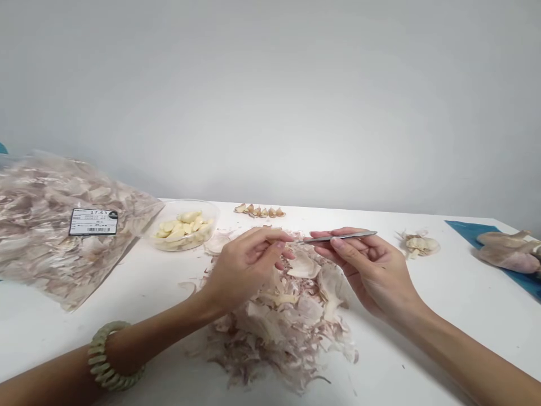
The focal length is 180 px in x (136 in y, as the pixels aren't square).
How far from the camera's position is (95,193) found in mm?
249

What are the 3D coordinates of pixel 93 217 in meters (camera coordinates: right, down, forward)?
(-0.238, 0.026, 0.231)

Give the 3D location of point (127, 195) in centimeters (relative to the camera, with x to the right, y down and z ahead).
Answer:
(-23.9, -1.7, 29.0)

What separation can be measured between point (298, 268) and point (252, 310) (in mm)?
94

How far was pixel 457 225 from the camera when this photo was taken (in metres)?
0.45

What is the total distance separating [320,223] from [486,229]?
0.40m

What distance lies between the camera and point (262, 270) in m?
0.18

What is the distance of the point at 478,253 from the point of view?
0.35 meters

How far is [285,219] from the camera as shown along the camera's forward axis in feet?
1.36

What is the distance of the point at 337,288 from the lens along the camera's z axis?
0.25 meters

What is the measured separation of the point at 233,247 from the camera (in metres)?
0.18

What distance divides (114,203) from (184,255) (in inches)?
5.99

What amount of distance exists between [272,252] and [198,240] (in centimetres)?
15.9

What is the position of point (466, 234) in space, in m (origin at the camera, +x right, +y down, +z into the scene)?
(0.443, 0.095, 0.415)

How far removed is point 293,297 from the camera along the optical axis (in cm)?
22.8

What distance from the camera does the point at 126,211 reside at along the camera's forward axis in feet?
0.91
